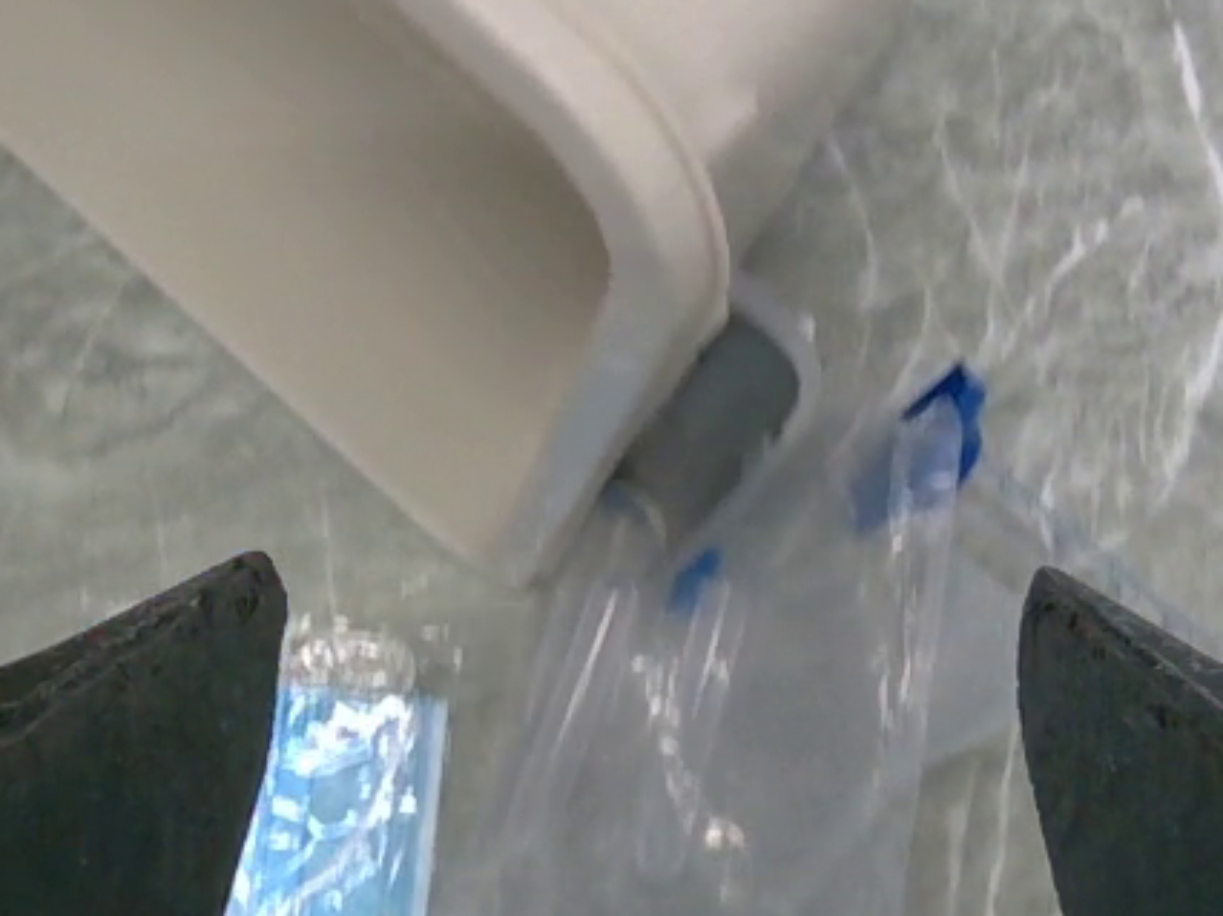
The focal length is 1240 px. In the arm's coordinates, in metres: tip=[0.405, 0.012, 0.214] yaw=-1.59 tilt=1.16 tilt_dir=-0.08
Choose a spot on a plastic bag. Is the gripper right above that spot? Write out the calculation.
Plastic bag: at (690, 865)
Going straight down, the gripper lands at: (569, 693)
Offset right in the image ≈ 0.034 m
Offset up in the image ≈ -0.044 m
Image right, in the arm's axes = (cos(yaw), sin(yaw)) = (cos(-1.59), sin(-1.59)) = (-0.019, -1.000)
Image up, in the arm's axes = (-sin(yaw), cos(yaw)) = (1.000, -0.019)
Move = offset right * image right + offset up * image up = 0.034 * (-0.019, -1.000) + (-0.044) * (1.000, -0.019) = (-0.045, -0.033) m
Target = tip + move = (0.405, 0.012) + (-0.045, -0.033) = (0.360, -0.021) m
Distance to move = sqrt((-0.045)^2 + (-0.033)^2) = 0.056 m
Lined up (within 0.02 m)? 0.056 >= 0.02, so no
